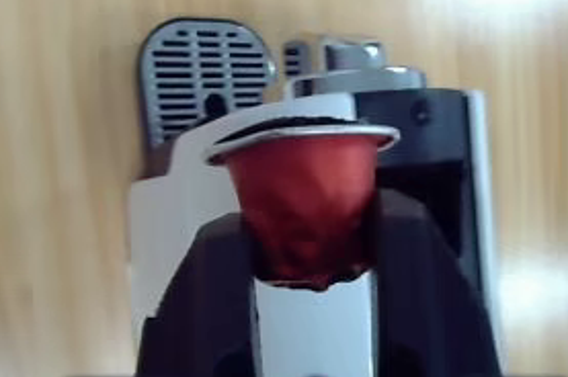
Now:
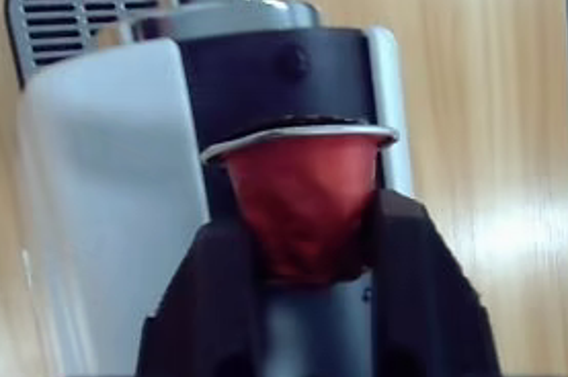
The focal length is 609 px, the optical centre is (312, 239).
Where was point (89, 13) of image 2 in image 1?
[202, 70]
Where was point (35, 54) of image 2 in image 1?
[160, 101]
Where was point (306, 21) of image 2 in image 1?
[418, 83]
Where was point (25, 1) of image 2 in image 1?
[155, 58]
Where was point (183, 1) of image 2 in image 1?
[330, 67]
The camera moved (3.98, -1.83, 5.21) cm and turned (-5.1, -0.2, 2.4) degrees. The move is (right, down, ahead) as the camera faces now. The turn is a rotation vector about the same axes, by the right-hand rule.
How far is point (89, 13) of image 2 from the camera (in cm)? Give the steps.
Same point in image 1: (202, 70)
Lens distortion: small
Corrected for the turn = (202, 70) rotated by (5.1, 0.2, -2.4) degrees = (193, 15)
Disparity in x = 193 - 89 = 104 px
Pixels from centre = 193 - 312 = -119 px
Depth = (focal length × move right - pixels from centre × move ahead) / disparity = (609 × 3.98 - (-119) × 5.21) / 104 = (2423.82 - (-619.99)) / 104 = 3043.81 / 104 = 29.3 cm
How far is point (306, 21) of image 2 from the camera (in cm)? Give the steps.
Same point in image 1: (418, 83)
Lens distortion: small
Corrected for the turn = (418, 83) rotated by (5.1, 0.2, -2.4) degrees = (415, 19)
Disparity in x = 415 - 306 = 109 px
Pixels from centre = 415 - 312 = 103 px
Depth = (focal length × move right - pixels from centre × move ahead) / disparity = (609 × 3.98 - 103 × 5.21) / 109 = (2423.82 - 536.63) / 109 = 1887.19 / 109 = 17.3 cm
